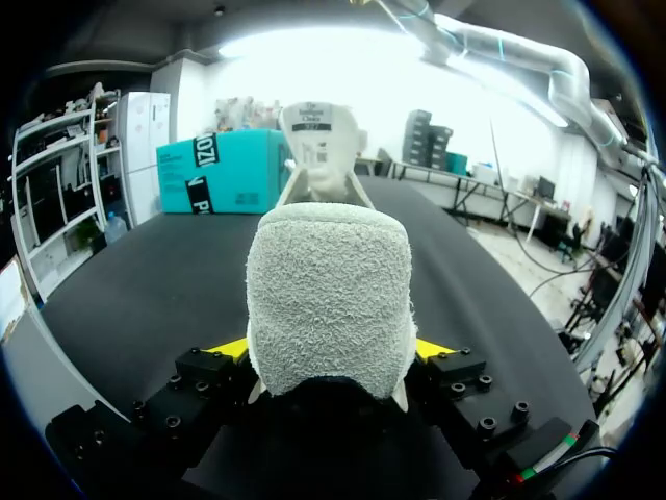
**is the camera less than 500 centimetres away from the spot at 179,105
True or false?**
true

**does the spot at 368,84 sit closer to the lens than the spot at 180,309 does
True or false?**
false

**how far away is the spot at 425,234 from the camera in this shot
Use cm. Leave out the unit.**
35.9

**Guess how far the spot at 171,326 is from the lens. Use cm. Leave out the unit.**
14.3

